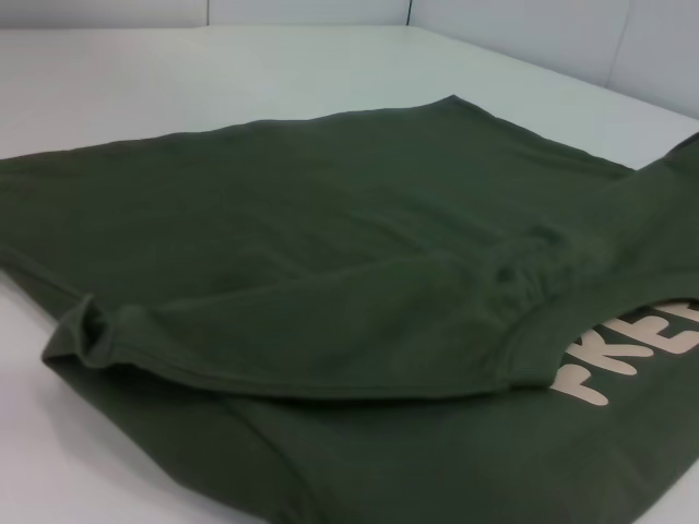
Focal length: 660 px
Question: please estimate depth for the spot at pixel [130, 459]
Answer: 23.7 centimetres

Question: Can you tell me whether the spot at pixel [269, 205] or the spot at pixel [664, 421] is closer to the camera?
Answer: the spot at pixel [664, 421]

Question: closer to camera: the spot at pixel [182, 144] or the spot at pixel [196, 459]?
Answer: the spot at pixel [196, 459]

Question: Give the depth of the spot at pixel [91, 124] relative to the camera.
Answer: 53.0 centimetres

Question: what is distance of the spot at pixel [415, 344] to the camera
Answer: 32.0 centimetres

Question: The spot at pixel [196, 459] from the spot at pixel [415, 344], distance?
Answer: 12.3 centimetres

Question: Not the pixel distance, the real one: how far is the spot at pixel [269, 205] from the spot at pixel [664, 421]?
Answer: 26.2 centimetres

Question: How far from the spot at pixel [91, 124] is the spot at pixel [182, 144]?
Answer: 8.0 centimetres

